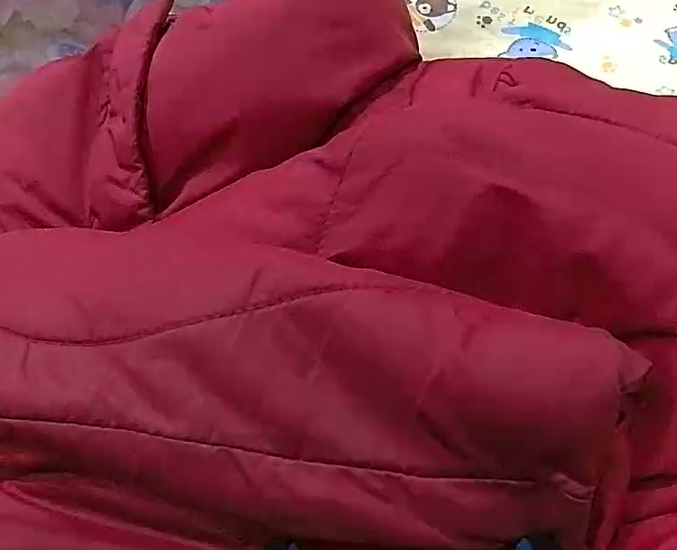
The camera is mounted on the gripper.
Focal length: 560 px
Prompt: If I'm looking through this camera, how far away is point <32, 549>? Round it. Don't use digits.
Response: Ten centimetres

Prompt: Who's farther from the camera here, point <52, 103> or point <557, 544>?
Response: Point <52, 103>

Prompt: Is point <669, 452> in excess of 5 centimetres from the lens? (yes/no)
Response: Yes

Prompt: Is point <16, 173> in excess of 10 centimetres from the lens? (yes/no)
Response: Yes

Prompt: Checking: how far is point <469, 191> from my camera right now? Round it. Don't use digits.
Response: Eleven centimetres

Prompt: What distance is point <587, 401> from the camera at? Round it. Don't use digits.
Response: Eight centimetres

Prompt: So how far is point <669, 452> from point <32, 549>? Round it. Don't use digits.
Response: Fourteen centimetres

